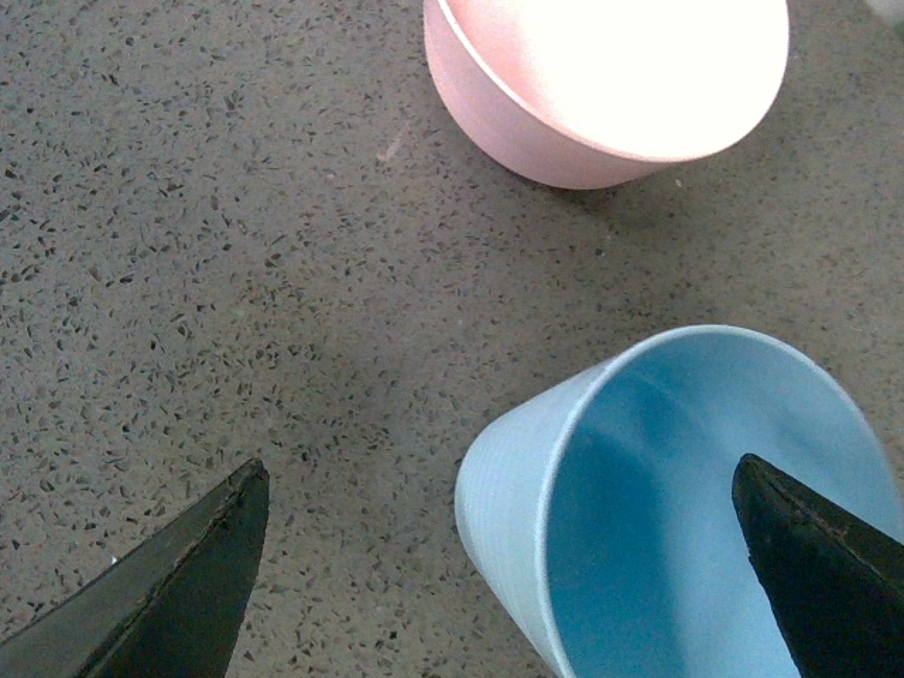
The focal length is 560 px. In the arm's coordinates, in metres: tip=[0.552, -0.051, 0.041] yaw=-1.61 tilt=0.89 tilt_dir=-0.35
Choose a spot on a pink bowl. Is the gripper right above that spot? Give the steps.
Pink bowl: at (523, 133)
Going straight down, the gripper lands at: (496, 471)
Gap right in the image ~ 0.022 m
Gap up in the image ~ 0.098 m
Image right, in the arm's axes = (cos(yaw), sin(yaw)) = (cos(-1.61), sin(-1.61)) = (-0.039, -0.999)
Image up, in the arm's axes = (-sin(yaw), cos(yaw)) = (0.999, -0.039)
Move = gap right * image right + gap up * image up = 0.022 * (-0.039, -0.999) + 0.098 * (0.999, -0.039) = (0.097, -0.026) m
Goal = tip + move = (0.552, -0.051) + (0.097, -0.026) = (0.649, -0.077) m
Distance to move = sqrt(0.097**2 + (-0.026)**2) = 0.100 m
Lined up (within 0.02 m)? 0.100 >= 0.02, so no
